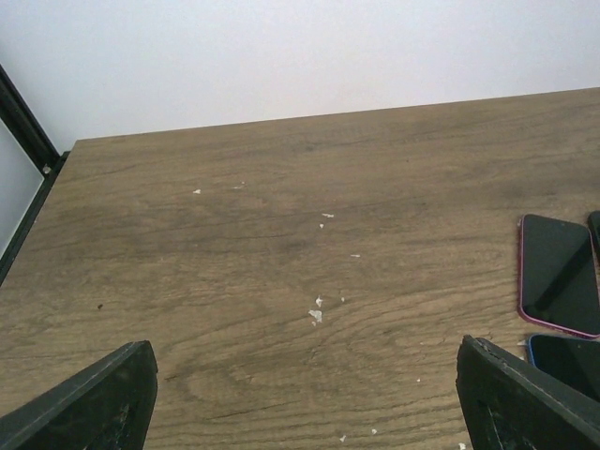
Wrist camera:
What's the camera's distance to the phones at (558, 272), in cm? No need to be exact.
38 cm
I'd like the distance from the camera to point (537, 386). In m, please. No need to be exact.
0.06 m
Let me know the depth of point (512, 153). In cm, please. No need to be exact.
53 cm
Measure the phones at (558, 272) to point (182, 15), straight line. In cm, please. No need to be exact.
55 cm
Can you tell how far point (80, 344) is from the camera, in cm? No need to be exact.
36 cm
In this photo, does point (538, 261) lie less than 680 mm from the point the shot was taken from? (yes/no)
yes
